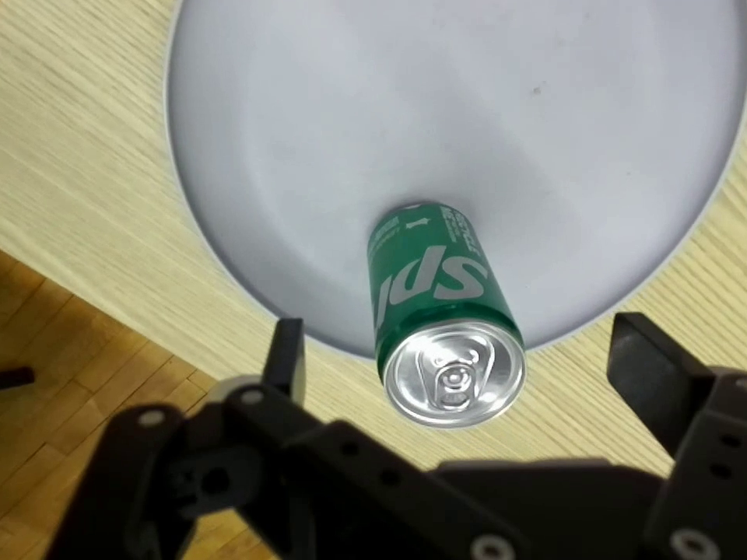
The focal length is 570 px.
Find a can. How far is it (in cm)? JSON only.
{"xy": [435, 271], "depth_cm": 22.4}
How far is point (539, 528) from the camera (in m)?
0.084
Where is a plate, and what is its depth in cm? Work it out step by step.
Location: (313, 86)
Edge pixels: (178, 178), (720, 178)
Apparent size = 720 - 178 = 542 px
True size ~ 26.2 cm
Depth = focal length * true size / apparent size = 570 * 26.2 / 542 = 27.6 cm
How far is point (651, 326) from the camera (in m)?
0.147
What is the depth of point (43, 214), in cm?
29.4
